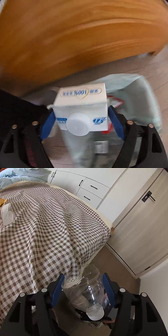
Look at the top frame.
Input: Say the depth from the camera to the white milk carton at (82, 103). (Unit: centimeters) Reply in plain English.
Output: From the lens, the white milk carton at (82, 103) is about 9.2 centimeters away.
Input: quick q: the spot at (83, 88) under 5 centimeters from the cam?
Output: No
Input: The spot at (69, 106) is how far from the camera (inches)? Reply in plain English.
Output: The distance from the camera to the spot at (69, 106) is 3.7 inches.
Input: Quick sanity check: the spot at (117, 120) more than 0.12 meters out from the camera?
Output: No
